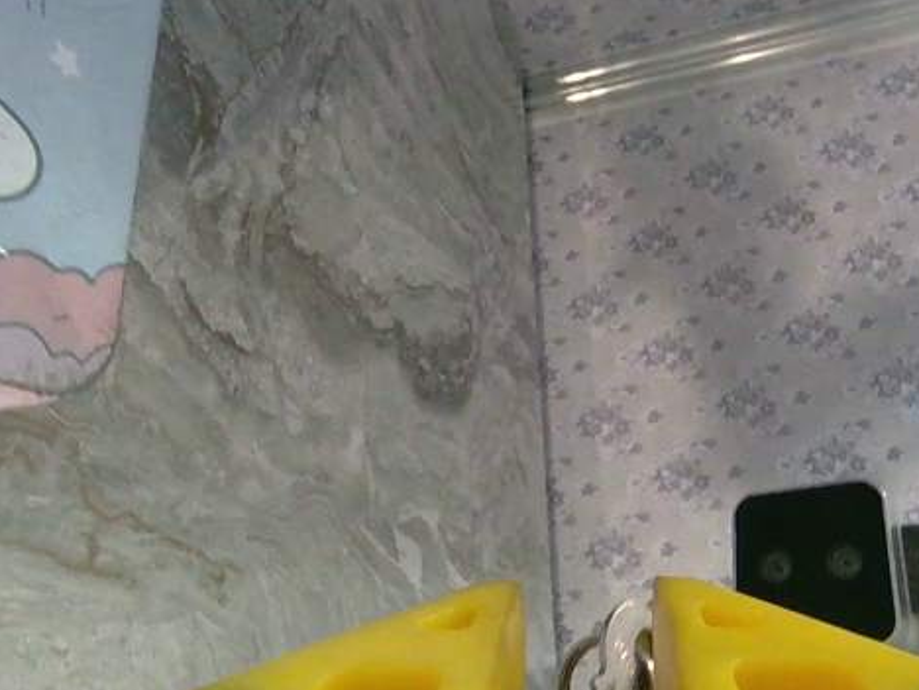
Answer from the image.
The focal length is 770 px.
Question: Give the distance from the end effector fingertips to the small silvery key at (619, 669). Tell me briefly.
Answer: The distance from the fingertips to the small silvery key at (619, 669) is 14 millimeters.

